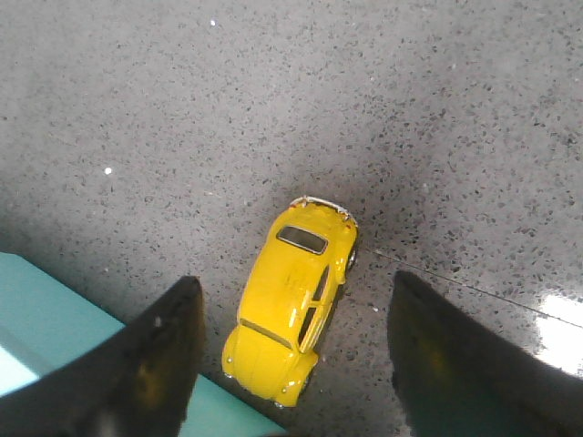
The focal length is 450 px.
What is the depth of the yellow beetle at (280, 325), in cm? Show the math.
True span ≈ 10.8 cm
Endpoints: (255, 395), (327, 201)
Apparent span = √((327 − 255)² + (395 − 201)²) = 207 px
Depth = focal length × true span / apparent span = 450 × 10.8 / 207 = 23.5 cm
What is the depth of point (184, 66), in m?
0.312
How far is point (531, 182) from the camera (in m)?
0.230
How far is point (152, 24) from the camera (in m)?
0.327
